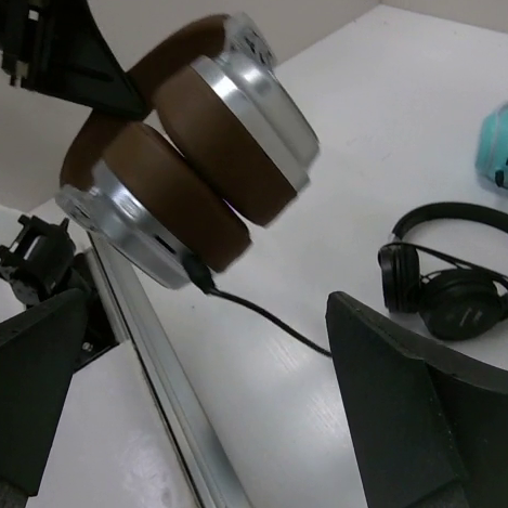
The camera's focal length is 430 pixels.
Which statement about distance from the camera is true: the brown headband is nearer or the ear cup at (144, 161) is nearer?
the ear cup is nearer
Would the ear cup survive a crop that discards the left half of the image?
no
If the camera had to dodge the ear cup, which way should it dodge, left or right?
right
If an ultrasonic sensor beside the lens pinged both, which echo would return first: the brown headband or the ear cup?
the ear cup
